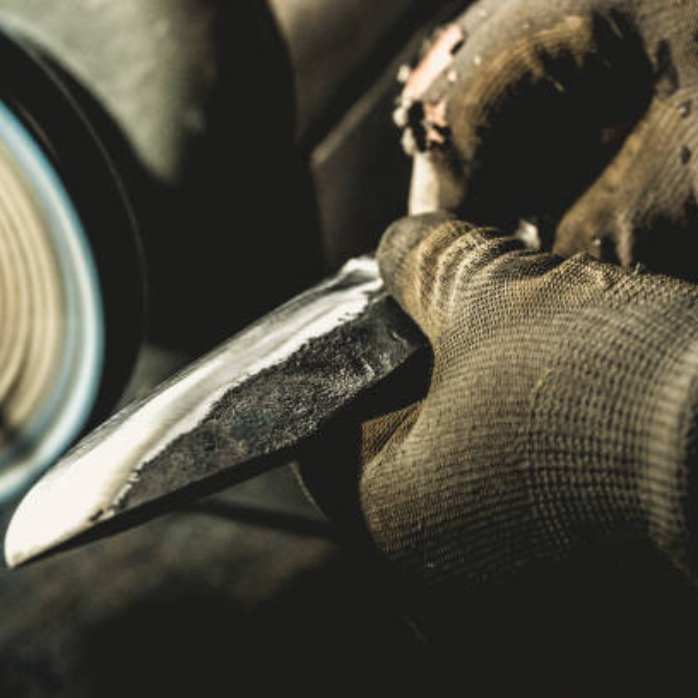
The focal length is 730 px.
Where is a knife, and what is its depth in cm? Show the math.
Pixel: (226, 413)
Edges: (4, 546), (401, 310)
Apparent size = sqrt((401 - 4)^2 + (546 - 310)^2) = 462 px
Actual size: about 13.5 cm
Depth = focal length * actual size / apparent size = 730 * 13.5 / 462 = 21.3 cm
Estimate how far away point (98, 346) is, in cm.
27.7
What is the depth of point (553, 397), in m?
0.190
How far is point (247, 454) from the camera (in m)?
0.205
